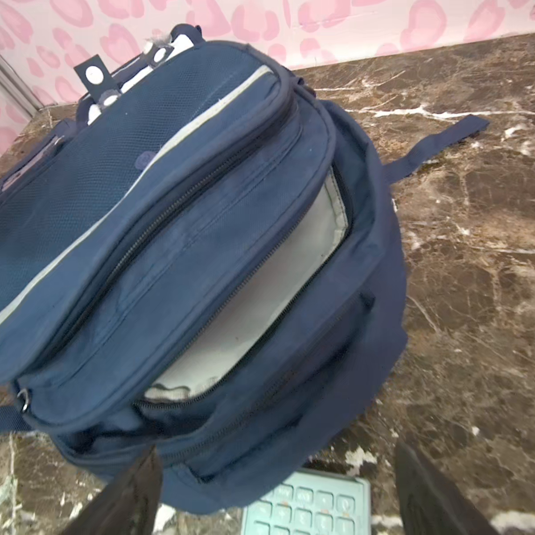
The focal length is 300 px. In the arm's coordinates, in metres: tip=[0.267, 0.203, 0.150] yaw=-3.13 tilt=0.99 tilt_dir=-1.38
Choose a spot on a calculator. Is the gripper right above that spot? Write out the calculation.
Calculator: pixel (318, 504)
Spot straight below the gripper: (312, 441)
Gap right in the picture ≈ -0.004 m
Gap up in the picture ≈ -0.032 m
Picture right, in the arm's axes = (cos(yaw), sin(yaw)) = (cos(-3.13), sin(-3.13)) = (-1.000, -0.012)
Picture up, in the arm's axes = (-sin(yaw), cos(yaw)) = (0.012, -1.000)
Move = gap right * picture right + gap up * picture up = -0.004 * (-1.000, -0.012) + (-0.032) * (0.012, -1.000) = (0.004, 0.032) m
Goal = tip + move = (0.267, 0.203) + (0.004, 0.032) = (0.271, 0.235) m
Distance to move = sqrt(0.004^2 + 0.032^2) = 0.032 m
Lined up (within 0.02 m)? 0.032 >= 0.02, so no
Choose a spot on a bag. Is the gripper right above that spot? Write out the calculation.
Bag: pixel (187, 275)
Spot straight below the gripper: (312, 441)
Gap right in the picture ≈ -0.046 m
Gap up in the picture ≈ 0.068 m
Picture right, in the arm's axes = (cos(yaw), sin(yaw)) = (cos(-3.13), sin(-3.13)) = (-1.000, -0.012)
Picture up, in the arm's axes = (-sin(yaw), cos(yaw)) = (0.012, -1.000)
Move = gap right * picture right + gap up * picture up = -0.046 * (-1.000, -0.012) + 0.068 * (0.012, -1.000) = (0.047, -0.067) m
Goal = tip + move = (0.267, 0.203) + (0.047, -0.067) = (0.314, 0.136) m
Distance to move = sqrt(0.047^2 + (-0.067)^2) = 0.082 m
Lined up (within 0.02 m)? 0.082 >= 0.02, so no
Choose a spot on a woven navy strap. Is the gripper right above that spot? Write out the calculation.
Woven navy strap: pixel (434, 143)
Spot straight below the gripper: (312, 441)
Gap right in the picture ≈ 0.140 m
Gap up in the picture ≈ 0.265 m
Picture right, in the arm's axes = (cos(yaw), sin(yaw)) = (cos(-3.13), sin(-3.13)) = (-1.000, -0.012)
Picture up, in the arm's axes = (-sin(yaw), cos(yaw)) = (0.012, -1.000)
Move = gap right * picture right + gap up * picture up = 0.140 * (-1.000, -0.012) + 0.265 * (0.012, -1.000) = (-0.137, -0.267) m
Goal = tip + move = (0.267, 0.203) + (-0.137, -0.267) = (0.130, -0.064) m
Distance to move = sqrt((-0.137)^2 + (-0.267)^2) = 0.300 m
Lined up (within 0.02 m)? 0.300 >= 0.02, so no
